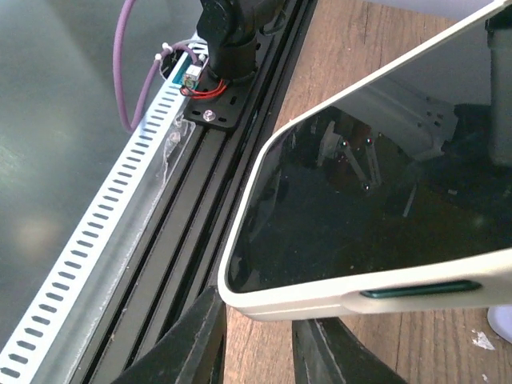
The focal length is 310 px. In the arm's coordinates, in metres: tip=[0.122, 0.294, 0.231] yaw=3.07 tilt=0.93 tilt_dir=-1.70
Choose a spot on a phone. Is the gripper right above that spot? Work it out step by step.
Phone: at (384, 216)
Spot straight below the gripper: (259, 304)
Gap right in the picture ≈ 0.024 m
Gap up in the picture ≈ 0.013 m
Picture right, in the arm's axes = (cos(yaw), sin(yaw)) = (cos(3.07), sin(3.07)) = (-0.997, 0.072)
Picture up, in the arm's axes = (-sin(yaw), cos(yaw)) = (-0.072, -0.997)
Move = gap right × picture right + gap up × picture up = 0.024 × (-0.997, 0.072) + 0.013 × (-0.072, -0.997) = (-0.025, -0.011) m
Goal = tip + move = (0.122, 0.294) + (-0.025, -0.011) = (0.097, 0.283) m
Distance to move = √((-0.025)² + (-0.011)²) = 0.027 m
Lined up (within 0.02 m)? 0.027 ≥ 0.02, so no
